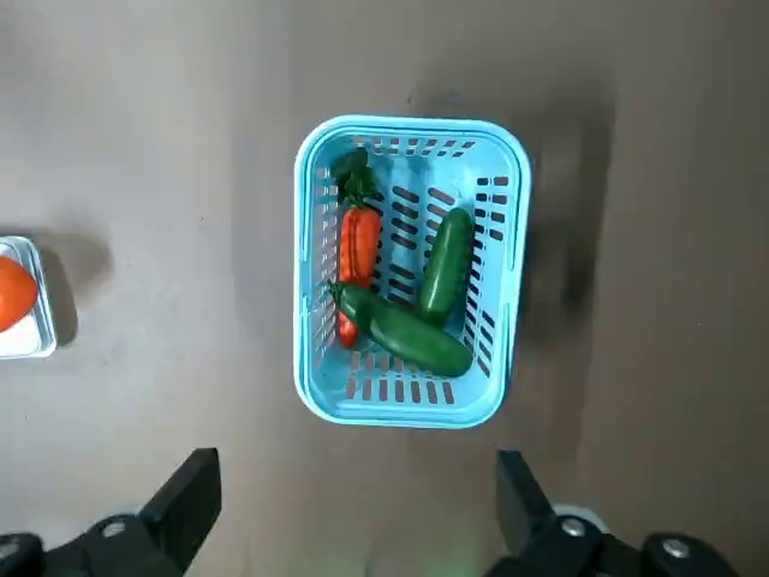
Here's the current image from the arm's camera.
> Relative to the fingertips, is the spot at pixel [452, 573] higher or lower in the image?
The spot at pixel [452, 573] is lower in the image.
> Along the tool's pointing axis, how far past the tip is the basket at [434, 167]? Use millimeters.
Roughly 398 mm.
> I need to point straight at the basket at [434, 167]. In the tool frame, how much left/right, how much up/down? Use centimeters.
It's 6 cm to the right and 15 cm up.
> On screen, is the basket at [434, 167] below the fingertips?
No.
